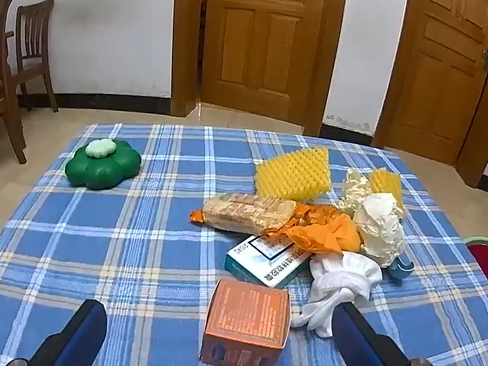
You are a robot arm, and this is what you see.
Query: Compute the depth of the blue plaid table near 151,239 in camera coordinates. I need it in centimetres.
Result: 28.0 centimetres
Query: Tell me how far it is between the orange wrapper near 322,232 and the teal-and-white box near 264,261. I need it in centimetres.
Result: 5.4 centimetres
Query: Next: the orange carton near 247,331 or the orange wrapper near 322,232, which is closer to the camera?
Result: The orange carton
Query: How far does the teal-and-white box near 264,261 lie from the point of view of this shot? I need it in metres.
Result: 0.242 metres
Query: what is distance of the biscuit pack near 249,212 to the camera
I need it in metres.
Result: 0.266 metres
